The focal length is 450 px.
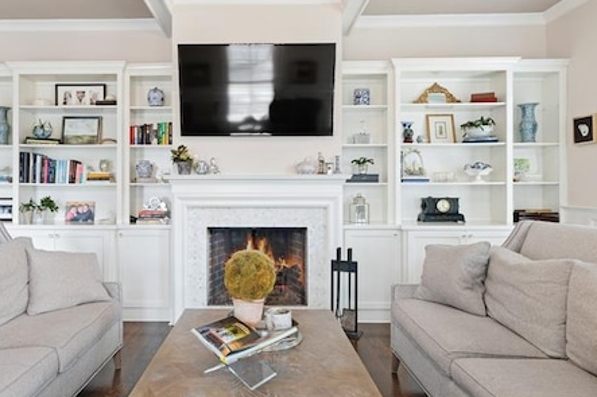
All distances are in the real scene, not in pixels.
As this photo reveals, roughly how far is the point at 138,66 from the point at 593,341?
12.6 ft

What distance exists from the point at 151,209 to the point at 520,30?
400 cm

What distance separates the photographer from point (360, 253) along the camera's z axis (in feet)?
13.6

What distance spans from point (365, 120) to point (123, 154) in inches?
93.5

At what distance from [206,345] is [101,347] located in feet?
3.41

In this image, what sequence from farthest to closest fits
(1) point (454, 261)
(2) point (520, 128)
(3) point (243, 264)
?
(2) point (520, 128), (1) point (454, 261), (3) point (243, 264)

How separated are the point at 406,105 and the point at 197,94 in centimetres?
192

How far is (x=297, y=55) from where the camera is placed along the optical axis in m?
3.86

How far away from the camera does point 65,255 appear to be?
8.81ft

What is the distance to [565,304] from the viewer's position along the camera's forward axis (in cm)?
213

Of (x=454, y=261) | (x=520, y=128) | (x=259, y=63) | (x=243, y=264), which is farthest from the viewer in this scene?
(x=520, y=128)

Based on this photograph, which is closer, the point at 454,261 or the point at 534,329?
the point at 534,329

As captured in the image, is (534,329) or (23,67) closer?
(534,329)

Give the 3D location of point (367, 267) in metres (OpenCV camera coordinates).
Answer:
(0.61, 0.62, 4.15)

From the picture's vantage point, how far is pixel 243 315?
2204mm

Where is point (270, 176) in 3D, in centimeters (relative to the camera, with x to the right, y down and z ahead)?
(-25, -18, 377)

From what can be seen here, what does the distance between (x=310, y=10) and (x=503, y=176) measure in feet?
7.73

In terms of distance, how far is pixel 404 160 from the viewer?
4.56 meters

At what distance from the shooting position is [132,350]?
3255 millimetres

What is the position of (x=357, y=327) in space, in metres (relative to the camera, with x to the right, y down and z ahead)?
(0.48, 1.08, 3.83)

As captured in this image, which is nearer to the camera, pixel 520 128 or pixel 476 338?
pixel 476 338

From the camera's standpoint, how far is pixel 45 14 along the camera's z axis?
4023 mm

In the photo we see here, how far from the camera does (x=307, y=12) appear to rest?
13.0 ft
